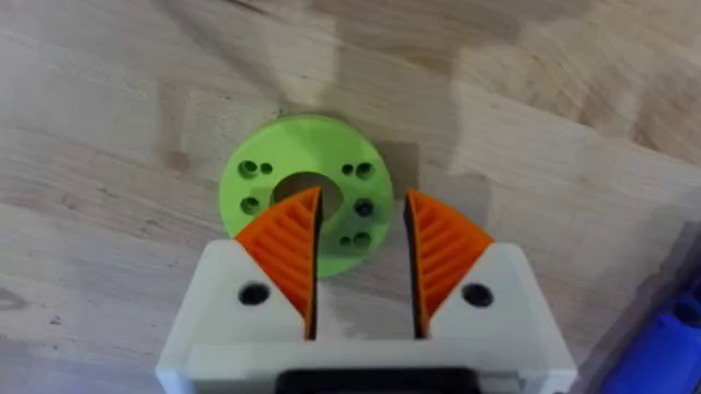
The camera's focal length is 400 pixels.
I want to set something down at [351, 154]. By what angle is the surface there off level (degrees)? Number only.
6
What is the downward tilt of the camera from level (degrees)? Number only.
68
